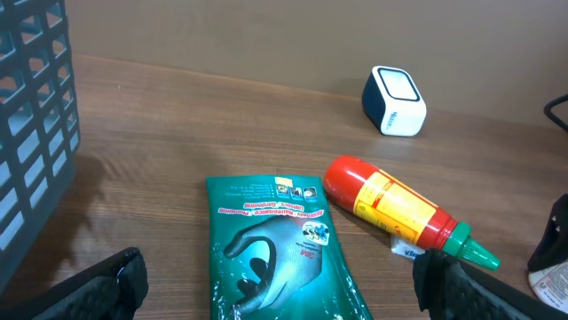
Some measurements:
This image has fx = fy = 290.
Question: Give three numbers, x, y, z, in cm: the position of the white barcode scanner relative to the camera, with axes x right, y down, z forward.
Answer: 19.0, -10.3, 50.6

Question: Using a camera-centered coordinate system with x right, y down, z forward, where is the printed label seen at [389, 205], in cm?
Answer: 10.7, 4.6, 29.7

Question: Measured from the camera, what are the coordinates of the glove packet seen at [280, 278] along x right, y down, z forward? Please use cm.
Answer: -0.4, 9.9, 24.4

